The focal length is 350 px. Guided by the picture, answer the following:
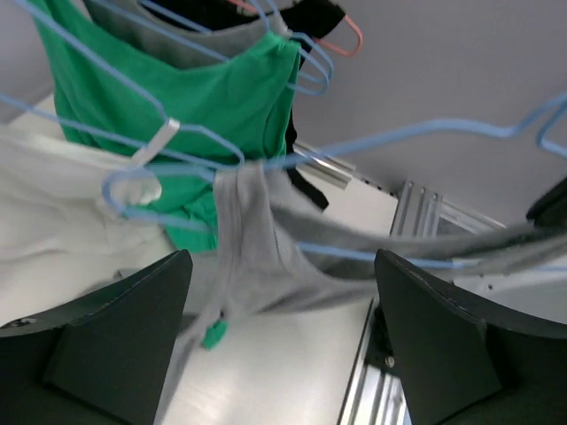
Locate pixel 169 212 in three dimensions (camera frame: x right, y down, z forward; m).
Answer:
(-0.185, -0.008, 0.552)

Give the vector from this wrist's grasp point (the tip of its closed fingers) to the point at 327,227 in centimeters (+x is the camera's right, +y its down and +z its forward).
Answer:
(3.0, -1.0, 8.7)

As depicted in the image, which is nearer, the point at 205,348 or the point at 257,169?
the point at 257,169

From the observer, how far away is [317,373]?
0.51 metres

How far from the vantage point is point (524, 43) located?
48.2 cm

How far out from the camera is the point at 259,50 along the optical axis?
336mm

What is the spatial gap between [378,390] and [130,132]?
0.53 meters

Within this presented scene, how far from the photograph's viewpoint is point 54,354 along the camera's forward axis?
0.06m

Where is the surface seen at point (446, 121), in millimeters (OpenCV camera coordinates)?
(284, -171, 612)

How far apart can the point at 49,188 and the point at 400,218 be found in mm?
594

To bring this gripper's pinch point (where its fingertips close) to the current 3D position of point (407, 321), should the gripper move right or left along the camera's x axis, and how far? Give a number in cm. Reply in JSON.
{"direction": "right", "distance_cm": 4.0}

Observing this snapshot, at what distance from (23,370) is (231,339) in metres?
0.48

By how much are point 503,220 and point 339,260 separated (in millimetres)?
647

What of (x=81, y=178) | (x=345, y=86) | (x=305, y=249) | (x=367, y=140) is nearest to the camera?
(x=305, y=249)

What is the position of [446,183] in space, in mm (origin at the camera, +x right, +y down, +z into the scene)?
(339, -72, 728)

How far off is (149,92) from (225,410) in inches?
16.38

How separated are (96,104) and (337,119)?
0.42 m

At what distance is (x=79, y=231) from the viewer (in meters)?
0.53

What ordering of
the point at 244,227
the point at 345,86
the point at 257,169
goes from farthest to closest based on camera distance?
1. the point at 345,86
2. the point at 244,227
3. the point at 257,169

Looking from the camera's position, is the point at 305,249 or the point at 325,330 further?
the point at 325,330

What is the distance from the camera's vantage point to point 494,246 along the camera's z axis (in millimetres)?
262

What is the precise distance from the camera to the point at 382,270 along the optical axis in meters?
0.14

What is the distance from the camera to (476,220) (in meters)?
0.75

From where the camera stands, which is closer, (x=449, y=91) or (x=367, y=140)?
(x=449, y=91)

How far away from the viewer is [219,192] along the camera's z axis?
0.19 metres

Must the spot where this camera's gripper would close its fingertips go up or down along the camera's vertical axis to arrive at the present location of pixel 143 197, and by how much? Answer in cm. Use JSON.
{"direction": "up", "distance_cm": 4.2}

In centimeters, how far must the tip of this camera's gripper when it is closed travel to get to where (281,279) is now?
11.6
